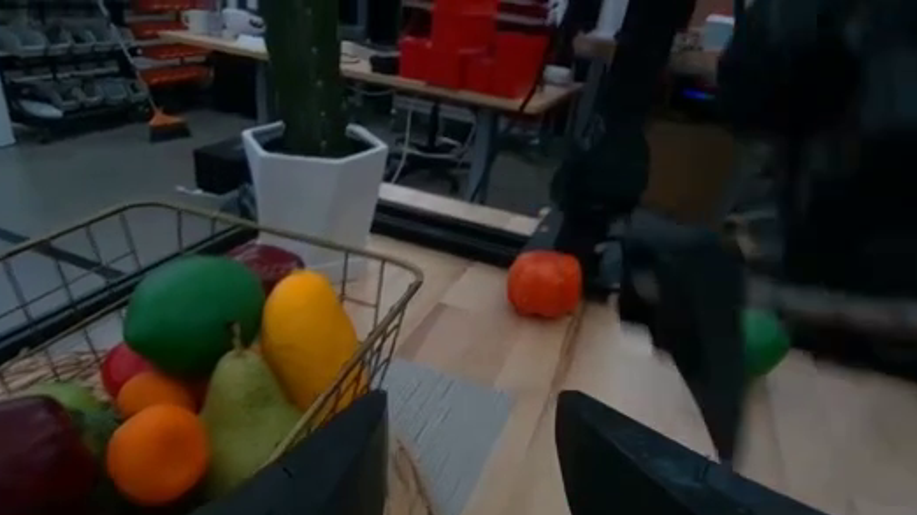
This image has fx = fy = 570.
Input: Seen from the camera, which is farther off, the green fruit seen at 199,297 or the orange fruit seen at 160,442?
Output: the green fruit
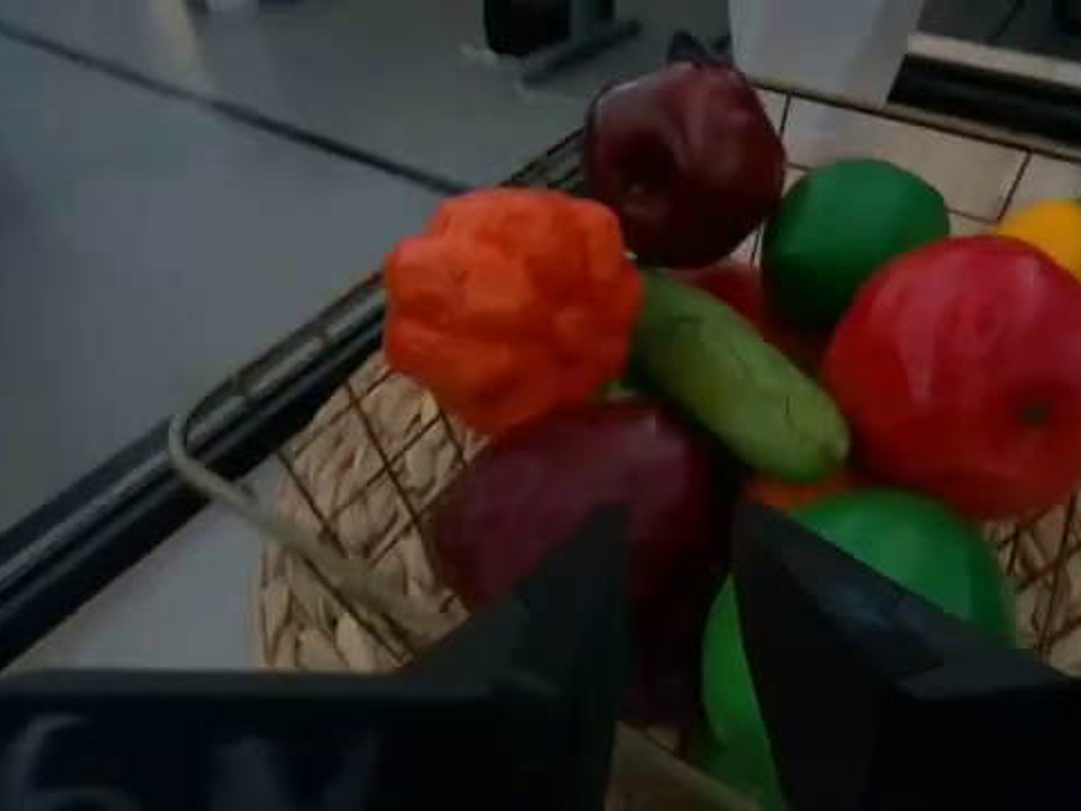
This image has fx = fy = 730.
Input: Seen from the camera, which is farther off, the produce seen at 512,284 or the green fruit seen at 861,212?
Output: the green fruit
